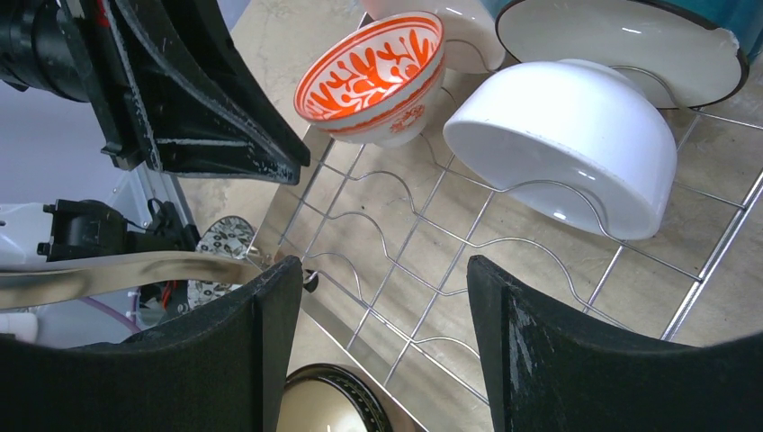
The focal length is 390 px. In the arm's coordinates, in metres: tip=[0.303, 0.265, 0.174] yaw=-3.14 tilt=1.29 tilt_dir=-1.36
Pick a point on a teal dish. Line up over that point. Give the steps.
Teal dish: at (690, 40)
Where the gripper would land: (517, 303)
Gap right in the image ≈ 0.117 m
Gap up in the image ≈ 0.101 m
Image right, in the arm's axes = (cos(yaw), sin(yaw)) = (cos(-3.14), sin(-3.14)) = (-1.000, -0.002)
Image up, in the arm's axes = (-sin(yaw), cos(yaw)) = (0.002, -1.000)
Move = gap right * image right + gap up * image up = 0.117 * (-1.000, -0.002) + 0.101 * (0.002, -1.000) = (-0.117, -0.101) m
Goal = tip + move = (0.303, 0.265) + (-0.117, -0.101) = (0.186, 0.164) m
Length of the move = sqrt((-0.117)^2 + (-0.101)^2) = 0.155 m
Lined up to begin with (within 0.02 m)? 0.155 >= 0.02, so no
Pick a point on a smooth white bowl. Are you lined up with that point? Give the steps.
Smooth white bowl: at (557, 121)
Where the gripper would land: (517, 303)
Gap right in the image ≈ 0.061 m
Gap up in the image ≈ 0.065 m
Image right, in the arm's axes = (cos(yaw), sin(yaw)) = (cos(-3.14), sin(-3.14)) = (-1.000, -0.002)
Image up, in the arm's axes = (-sin(yaw), cos(yaw)) = (0.002, -1.000)
Move = gap right * image right + gap up * image up = 0.061 * (-1.000, -0.002) + 0.065 * (0.002, -1.000) = (-0.061, -0.065) m
Goal = tip + move = (0.303, 0.265) + (-0.061, -0.065) = (0.242, 0.200) m
Length of the move = sqrt((-0.061)^2 + (-0.065)^2) = 0.089 m
Lined up (within 0.02 m)? 0.089 >= 0.02, so no
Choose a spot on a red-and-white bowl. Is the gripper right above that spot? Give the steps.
Red-and-white bowl: at (369, 85)
Where the gripper would land: (517, 303)
Gap right in the image ≈ -0.072 m
Gap up in the image ≈ 0.163 m
Image right, in the arm's axes = (cos(yaw), sin(yaw)) = (cos(-3.14), sin(-3.14)) = (-1.000, -0.002)
Image up, in the arm's axes = (-sin(yaw), cos(yaw)) = (0.002, -1.000)
Move = gap right * image right + gap up * image up = -0.072 * (-1.000, -0.002) + 0.163 * (0.002, -1.000) = (0.072, -0.163) m
Goal = tip + move = (0.303, 0.265) + (0.072, -0.163) = (0.375, 0.102) m
Length of the move = sqrt(0.072^2 + (-0.163)^2) = 0.178 m
Lined up (within 0.02 m)? 0.178 >= 0.02, so no
